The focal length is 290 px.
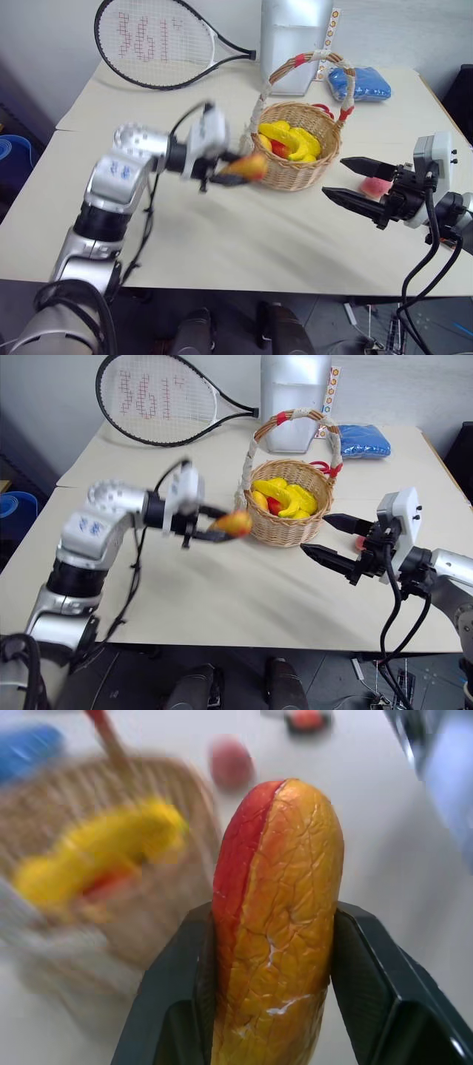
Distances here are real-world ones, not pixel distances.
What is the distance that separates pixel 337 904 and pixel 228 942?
1.28 inches

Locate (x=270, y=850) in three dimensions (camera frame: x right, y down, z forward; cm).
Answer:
(0.8, -0.9, 7.2)

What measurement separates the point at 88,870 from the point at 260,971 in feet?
0.69

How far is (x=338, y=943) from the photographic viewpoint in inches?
3.11

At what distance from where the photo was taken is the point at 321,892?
75 millimetres

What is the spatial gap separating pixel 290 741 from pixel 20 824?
0.40m

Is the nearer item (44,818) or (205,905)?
(205,905)

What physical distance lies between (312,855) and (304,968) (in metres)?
0.03

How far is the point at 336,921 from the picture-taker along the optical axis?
80 mm

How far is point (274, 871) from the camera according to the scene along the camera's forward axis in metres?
0.07

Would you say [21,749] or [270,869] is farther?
[21,749]

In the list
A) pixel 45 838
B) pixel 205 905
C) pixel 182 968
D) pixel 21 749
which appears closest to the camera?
pixel 182 968

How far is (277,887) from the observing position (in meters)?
0.07

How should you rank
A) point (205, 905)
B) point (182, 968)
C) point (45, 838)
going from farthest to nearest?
point (45, 838) → point (205, 905) → point (182, 968)

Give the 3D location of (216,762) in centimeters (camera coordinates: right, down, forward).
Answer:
(-2.5, -16.2, 37.2)

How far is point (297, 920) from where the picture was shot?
0.07 m

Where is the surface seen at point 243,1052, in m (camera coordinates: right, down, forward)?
(0.002, 0.043, 0.075)

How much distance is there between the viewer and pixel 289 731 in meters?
0.49

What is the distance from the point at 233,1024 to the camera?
0.246 feet

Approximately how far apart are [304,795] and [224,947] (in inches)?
1.79

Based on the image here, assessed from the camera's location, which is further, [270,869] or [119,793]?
[119,793]

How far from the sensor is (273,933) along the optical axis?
2.81 inches

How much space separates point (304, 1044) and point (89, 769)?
296 mm
